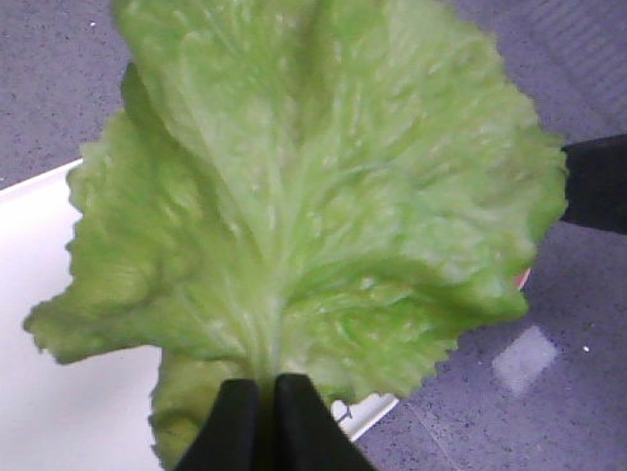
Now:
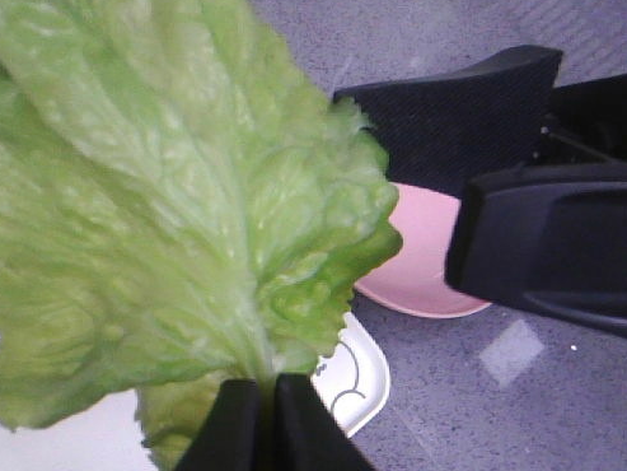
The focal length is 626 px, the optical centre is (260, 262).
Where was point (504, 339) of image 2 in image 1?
[517, 339]
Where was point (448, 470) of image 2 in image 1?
[461, 465]
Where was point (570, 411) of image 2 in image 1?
[582, 411]
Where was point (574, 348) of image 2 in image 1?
[586, 349]
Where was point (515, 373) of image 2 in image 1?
[528, 373]
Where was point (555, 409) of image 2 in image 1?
[567, 408]
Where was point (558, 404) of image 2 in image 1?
[570, 403]
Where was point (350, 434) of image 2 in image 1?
[362, 430]
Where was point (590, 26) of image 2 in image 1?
[605, 32]
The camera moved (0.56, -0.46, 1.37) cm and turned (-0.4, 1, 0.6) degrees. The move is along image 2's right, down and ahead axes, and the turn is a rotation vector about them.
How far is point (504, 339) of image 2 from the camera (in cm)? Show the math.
In image 1: (517, 339)
Lens distortion: small
Corrected for the turn = (517, 339) rotated by (0.4, -1, -0.6) degrees = (505, 331)
Shift in y = 331 - 339 = -8 px, too small to triangulate
Depth by eye ~ 49.4 cm
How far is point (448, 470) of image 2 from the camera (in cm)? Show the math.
In image 1: (461, 465)
Lens distortion: small
Corrected for the turn = (461, 465) rotated by (0.4, -1, -0.6) degrees = (451, 457)
Shift in y = 457 - 470 = -13 px
Pixels from centre = 457 - 262 = 195 px
Depth = (focal length * move down - pixels from centre * move ahead) / shift = (626 * (-0.46) - 195 * 1.37) / (-13) = (-287.96 - 267.15) / (-13) = -555.11 / (-13) = 42.7 cm
